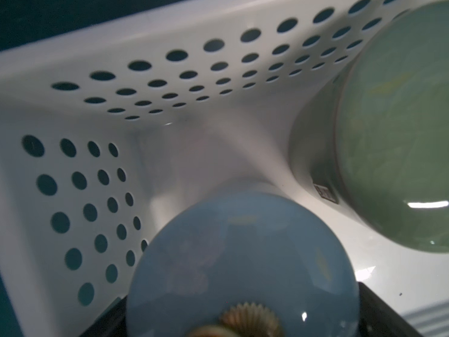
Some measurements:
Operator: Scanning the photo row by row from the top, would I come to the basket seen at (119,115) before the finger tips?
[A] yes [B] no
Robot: [A] yes
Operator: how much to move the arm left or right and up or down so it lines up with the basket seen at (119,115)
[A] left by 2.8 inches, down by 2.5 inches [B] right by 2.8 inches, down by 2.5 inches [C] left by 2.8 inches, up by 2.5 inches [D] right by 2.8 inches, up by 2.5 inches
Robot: [C] left by 2.8 inches, up by 2.5 inches
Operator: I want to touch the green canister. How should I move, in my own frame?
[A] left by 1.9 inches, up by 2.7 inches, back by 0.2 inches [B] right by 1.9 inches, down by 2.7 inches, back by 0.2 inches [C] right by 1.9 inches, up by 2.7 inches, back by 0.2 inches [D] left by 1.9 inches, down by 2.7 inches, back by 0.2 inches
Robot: [C] right by 1.9 inches, up by 2.7 inches, back by 0.2 inches
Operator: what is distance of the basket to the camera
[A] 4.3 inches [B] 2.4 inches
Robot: [A] 4.3 inches
